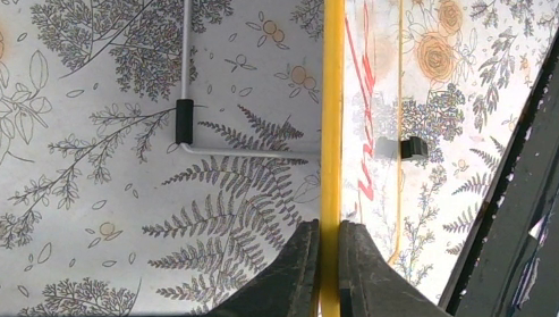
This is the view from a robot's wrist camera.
depth to the surface at (79, 200) - 282 mm
the surface at (240, 214) observed depth - 316 mm
d(the surface at (240, 214), the surface at (87, 308)) - 100 mm
foreground pick, the surface at (322, 268) vs the surface at (149, 184) - The surface at (322, 268)
the surface at (87, 308) distance from viewpoint - 279 mm
estimated depth of the surface at (40, 188) - 275 mm
